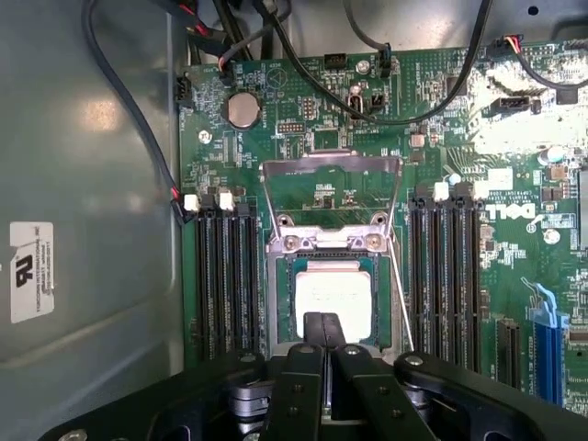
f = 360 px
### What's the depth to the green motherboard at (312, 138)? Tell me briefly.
8.3 inches.

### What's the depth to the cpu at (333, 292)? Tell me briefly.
8.0 inches.

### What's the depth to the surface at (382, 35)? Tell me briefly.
8.6 inches.

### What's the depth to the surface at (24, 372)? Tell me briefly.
4.3 inches.

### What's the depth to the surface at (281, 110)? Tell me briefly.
8.4 inches.

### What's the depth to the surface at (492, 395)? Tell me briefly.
3.3 inches.

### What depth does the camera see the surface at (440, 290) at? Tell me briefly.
Roughly 7.9 inches.

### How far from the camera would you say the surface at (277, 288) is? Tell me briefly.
I'd say 8.3 inches.

